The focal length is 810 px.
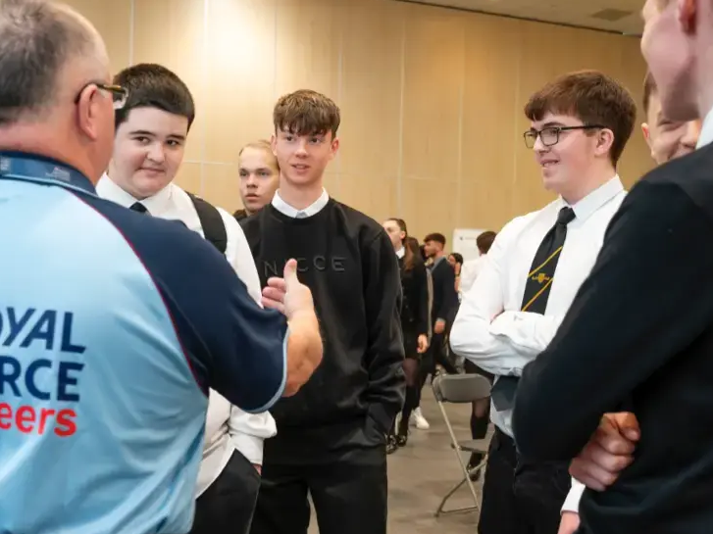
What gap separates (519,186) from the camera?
13.8 meters

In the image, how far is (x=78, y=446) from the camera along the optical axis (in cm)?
108

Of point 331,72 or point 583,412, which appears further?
point 331,72

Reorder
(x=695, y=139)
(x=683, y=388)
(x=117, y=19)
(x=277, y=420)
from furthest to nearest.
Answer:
(x=117, y=19)
(x=277, y=420)
(x=695, y=139)
(x=683, y=388)

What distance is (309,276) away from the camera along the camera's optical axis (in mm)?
2570

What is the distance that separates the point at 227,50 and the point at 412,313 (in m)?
5.50

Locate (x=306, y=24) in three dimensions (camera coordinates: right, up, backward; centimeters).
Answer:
(-74, 356, -1178)

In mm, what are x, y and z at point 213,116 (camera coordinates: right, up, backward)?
(-1984, 2091, -11077)

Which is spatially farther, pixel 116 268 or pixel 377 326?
pixel 377 326

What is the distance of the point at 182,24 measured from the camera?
35.6 feet

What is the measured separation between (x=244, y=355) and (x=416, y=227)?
38.4 ft

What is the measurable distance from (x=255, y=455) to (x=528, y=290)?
85 cm

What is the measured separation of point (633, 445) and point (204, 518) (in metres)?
1.29

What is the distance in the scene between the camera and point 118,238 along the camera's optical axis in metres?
1.09

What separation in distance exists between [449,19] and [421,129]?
73.8 inches

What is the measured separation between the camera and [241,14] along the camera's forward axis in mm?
11263

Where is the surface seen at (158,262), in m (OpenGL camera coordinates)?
(-0.27, 0.01, -1.11)

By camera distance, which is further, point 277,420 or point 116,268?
point 277,420

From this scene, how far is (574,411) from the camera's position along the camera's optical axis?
1069 mm

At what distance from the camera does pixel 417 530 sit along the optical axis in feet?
15.7

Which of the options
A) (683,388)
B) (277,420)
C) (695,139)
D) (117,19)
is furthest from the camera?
(117,19)

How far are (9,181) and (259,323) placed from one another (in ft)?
1.36

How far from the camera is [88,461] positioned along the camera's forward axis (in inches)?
42.7
